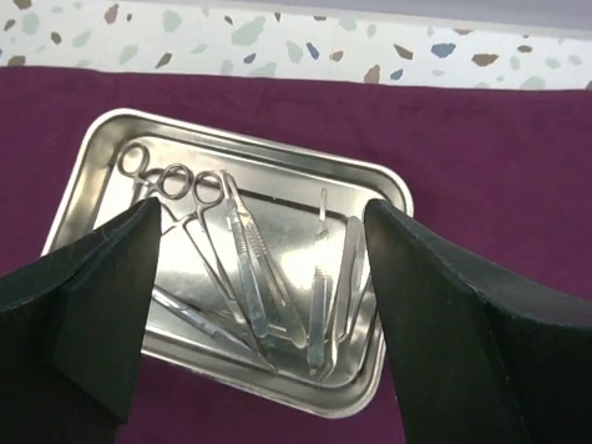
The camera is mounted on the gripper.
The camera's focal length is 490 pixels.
Operator: Please report the distance between the lens and the tray at (279, 178). Report lengths in centimetres. Tell me briefly.
Robot: Somewhere near 37.6 centimeters.
Operator: What is the remaining forward travel for the fingers to reach the cloth at (537, 181)? Report lengths in centimetres. Tell me briefly.
Robot: I'd say 12.6 centimeters.
Operator: Is the tray at (279, 178) rightward of where the gripper currently is?
Robot: Yes
